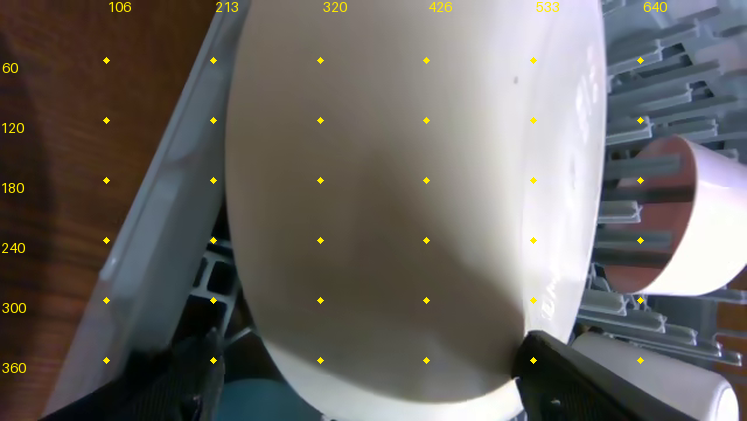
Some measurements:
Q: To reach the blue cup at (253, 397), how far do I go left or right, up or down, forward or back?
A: left: 51 mm / down: 70 mm / forward: 42 mm
